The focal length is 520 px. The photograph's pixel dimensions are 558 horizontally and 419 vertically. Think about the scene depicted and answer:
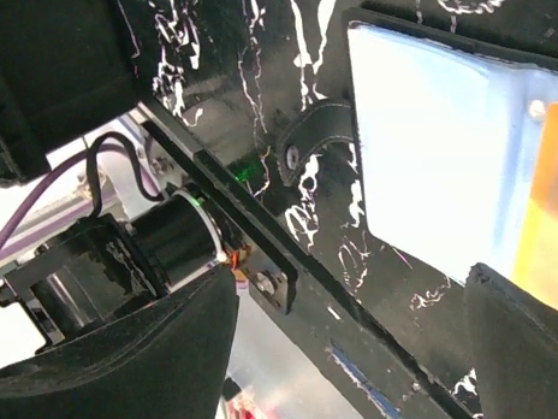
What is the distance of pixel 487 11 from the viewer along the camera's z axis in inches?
5.61

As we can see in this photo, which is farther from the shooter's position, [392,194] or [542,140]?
[392,194]

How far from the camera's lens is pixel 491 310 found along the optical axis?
0.112m

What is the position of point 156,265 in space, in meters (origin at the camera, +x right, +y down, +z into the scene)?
(-0.087, 0.041, 0.399)

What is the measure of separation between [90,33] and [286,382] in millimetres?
383

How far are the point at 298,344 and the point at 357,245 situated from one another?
20.4 centimetres

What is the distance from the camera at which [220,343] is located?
13.1 centimetres

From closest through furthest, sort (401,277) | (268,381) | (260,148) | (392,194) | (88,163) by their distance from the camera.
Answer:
(392,194) → (401,277) → (260,148) → (88,163) → (268,381)

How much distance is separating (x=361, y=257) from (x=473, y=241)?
0.100 metres

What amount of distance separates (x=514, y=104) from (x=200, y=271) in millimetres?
325

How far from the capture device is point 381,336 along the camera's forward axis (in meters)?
0.323

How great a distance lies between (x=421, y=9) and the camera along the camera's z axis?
0.530 ft

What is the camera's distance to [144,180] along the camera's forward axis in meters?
0.517

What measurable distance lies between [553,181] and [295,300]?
28.6 cm

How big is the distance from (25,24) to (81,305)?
0.591 ft

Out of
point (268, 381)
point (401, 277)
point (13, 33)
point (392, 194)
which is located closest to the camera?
point (392, 194)

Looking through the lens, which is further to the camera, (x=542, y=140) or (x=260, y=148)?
(x=260, y=148)

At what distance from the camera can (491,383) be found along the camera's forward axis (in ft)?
0.370

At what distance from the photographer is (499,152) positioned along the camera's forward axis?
15.4 cm

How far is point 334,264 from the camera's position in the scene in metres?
0.314

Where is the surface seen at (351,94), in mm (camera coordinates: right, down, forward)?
(28, -44, 198)

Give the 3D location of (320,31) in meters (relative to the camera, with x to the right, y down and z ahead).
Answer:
(0.017, -0.072, 0.210)

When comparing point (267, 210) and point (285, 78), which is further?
point (267, 210)
